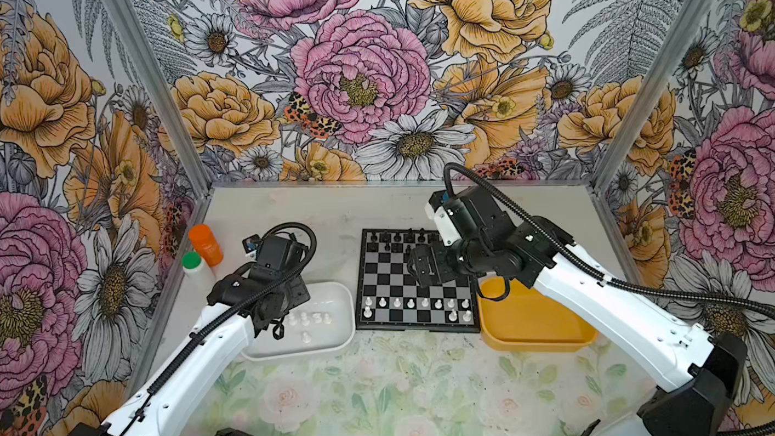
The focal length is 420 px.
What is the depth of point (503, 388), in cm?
86.0
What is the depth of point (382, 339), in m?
0.930
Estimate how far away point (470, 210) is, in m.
0.573
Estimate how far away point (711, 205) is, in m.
0.860
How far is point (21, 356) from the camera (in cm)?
64.8
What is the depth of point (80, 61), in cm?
77.8
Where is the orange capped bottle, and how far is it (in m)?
(202, 236), 0.987 m
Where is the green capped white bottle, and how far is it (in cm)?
(195, 274), 95.2 cm
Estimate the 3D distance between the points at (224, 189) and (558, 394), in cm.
103.7
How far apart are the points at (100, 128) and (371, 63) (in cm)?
59.8
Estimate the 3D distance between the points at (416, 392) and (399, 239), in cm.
38.4
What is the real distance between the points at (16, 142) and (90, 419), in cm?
52.6
